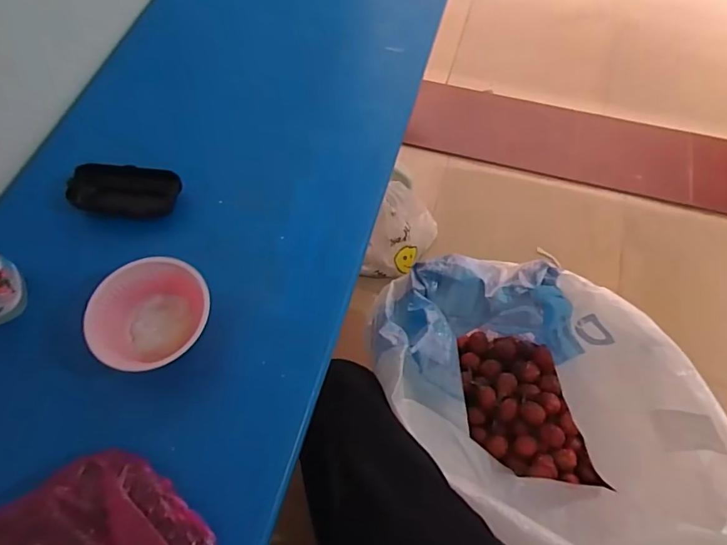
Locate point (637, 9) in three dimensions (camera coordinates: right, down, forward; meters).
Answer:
(1.014, -0.975, 1.783)

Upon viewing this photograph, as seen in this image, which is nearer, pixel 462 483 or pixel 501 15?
pixel 462 483

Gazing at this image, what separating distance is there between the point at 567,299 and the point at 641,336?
11.7 cm

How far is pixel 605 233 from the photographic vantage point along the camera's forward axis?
1308 mm

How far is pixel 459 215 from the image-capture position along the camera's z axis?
1.377 metres

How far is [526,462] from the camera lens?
87.5cm

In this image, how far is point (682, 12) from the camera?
176.5 centimetres

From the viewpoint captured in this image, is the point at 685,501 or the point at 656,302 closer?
the point at 685,501

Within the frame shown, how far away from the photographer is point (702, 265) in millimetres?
1237

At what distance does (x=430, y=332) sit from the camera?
0.749 meters

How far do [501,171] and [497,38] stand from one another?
0.599 meters

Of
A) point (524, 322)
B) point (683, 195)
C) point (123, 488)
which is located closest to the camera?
point (123, 488)

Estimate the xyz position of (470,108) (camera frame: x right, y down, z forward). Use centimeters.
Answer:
(33.9, -51.9, 152.0)

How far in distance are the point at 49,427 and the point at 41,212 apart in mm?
740

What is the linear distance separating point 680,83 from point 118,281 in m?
1.787

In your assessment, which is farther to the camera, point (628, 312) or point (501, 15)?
point (501, 15)

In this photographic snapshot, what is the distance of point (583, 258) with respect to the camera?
4.281 ft

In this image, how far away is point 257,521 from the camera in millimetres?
379

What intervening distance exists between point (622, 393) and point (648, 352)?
0.324ft

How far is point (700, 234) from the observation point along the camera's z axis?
4.150 feet

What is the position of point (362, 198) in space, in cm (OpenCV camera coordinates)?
(-0.1, -8.1, 52.5)

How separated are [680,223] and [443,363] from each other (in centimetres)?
94.1

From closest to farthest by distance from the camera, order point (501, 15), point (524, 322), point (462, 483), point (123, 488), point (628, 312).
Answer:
point (123, 488)
point (462, 483)
point (628, 312)
point (524, 322)
point (501, 15)
